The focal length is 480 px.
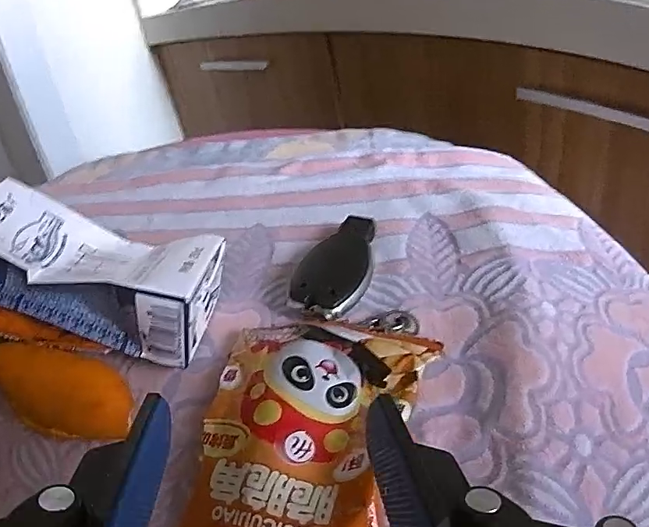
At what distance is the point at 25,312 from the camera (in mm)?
188

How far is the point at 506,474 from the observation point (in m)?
0.146

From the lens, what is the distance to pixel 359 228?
0.258 metres

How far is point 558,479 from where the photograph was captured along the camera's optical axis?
139 mm

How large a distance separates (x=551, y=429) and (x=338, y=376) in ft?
0.274

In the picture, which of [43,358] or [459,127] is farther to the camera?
[459,127]

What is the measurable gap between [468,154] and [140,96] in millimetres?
636

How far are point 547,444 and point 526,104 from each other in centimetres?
33.2

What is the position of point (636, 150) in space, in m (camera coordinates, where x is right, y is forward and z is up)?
(0.263, 0.335, 0.098)

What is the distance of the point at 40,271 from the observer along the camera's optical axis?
0.186 meters

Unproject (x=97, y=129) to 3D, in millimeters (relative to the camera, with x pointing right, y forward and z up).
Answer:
(-367, 712, 227)

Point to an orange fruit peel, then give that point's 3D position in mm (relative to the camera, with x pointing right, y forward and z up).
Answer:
(64,398), at (-103, 167, -54)

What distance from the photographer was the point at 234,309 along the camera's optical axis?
0.764ft

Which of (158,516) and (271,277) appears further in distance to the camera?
(271,277)

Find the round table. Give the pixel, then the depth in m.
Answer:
(586, 348), 0.182 m

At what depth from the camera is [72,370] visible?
6.77 inches

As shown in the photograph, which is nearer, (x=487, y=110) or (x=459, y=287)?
(x=459, y=287)

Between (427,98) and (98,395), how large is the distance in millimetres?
414

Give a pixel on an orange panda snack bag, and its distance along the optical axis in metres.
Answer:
(298, 472), 0.151 metres

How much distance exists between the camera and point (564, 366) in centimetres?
17.5

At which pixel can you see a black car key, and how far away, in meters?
(333, 274), 0.229 meters
